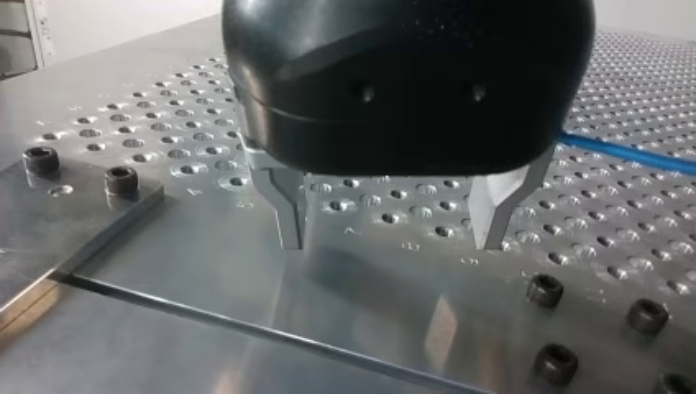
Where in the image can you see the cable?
[624,153]

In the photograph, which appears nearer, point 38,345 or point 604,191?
point 38,345

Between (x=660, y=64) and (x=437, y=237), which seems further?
(x=660, y=64)

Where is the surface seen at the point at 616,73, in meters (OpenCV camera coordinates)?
(0.234, -0.124, 0.446)

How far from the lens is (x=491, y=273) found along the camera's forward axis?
16.2cm

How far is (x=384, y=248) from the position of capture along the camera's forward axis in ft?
0.543

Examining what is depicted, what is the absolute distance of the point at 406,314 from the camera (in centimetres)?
14.0

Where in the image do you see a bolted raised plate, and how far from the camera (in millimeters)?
(50, 214), 149 millimeters

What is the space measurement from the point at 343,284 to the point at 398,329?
0.072 ft

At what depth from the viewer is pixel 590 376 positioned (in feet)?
0.423

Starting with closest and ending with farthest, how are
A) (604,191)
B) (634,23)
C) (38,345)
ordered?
(38,345)
(604,191)
(634,23)

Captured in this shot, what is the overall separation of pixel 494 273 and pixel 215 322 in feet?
0.290

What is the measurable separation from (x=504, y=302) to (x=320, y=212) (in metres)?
0.070

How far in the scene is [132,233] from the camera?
15.4 cm

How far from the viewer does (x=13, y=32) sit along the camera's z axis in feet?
5.489

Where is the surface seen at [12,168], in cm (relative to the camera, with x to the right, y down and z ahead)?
(-11.4, -1.5, 16.8)

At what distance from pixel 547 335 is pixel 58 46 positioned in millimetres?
1682

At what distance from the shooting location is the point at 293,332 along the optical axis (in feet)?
0.419

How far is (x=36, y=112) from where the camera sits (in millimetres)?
218
